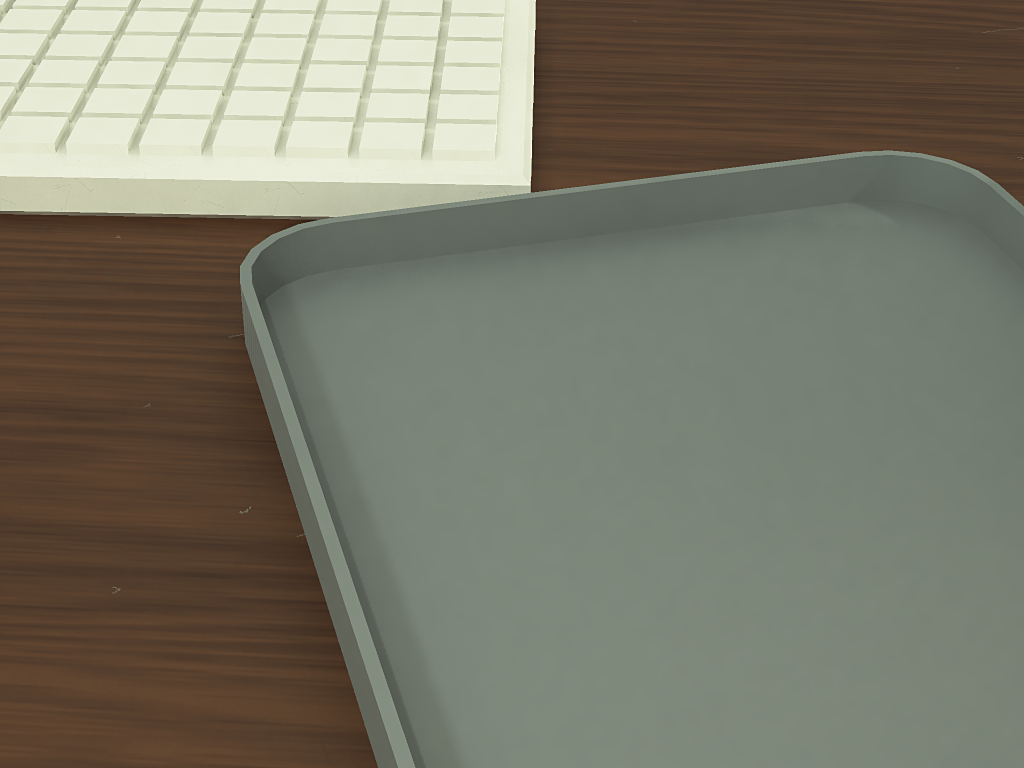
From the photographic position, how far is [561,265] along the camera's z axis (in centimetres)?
44.3

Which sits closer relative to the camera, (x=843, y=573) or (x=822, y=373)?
(x=843, y=573)

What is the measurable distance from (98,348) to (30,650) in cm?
10.4

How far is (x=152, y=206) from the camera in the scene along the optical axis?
1.527 feet

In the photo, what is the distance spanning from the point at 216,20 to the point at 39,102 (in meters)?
0.072

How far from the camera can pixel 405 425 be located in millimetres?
384

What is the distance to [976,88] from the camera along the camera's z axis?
543 millimetres

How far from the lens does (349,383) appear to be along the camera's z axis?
39.8cm

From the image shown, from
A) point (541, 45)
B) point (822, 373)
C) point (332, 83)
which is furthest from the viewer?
point (541, 45)

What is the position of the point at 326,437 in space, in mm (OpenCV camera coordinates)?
(-39, 11, 380)

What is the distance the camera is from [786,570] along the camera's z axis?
1.130 feet

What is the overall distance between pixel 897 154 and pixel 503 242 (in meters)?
0.106

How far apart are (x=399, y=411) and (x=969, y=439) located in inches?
4.79

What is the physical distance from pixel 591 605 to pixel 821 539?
0.050m

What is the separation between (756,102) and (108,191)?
192 millimetres

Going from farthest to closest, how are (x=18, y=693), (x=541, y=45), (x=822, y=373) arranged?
(x=541, y=45), (x=822, y=373), (x=18, y=693)

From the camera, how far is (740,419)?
388 millimetres

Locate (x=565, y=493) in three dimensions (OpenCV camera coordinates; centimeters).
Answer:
(1.1, 2.2, 36.5)

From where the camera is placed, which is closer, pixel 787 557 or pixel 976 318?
pixel 787 557

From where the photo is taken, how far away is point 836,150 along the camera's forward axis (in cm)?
50.6

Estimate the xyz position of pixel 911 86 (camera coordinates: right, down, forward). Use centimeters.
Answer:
(12.1, -9.0, 54.4)

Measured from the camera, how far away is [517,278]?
0.438 m

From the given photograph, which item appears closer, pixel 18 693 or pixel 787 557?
pixel 18 693
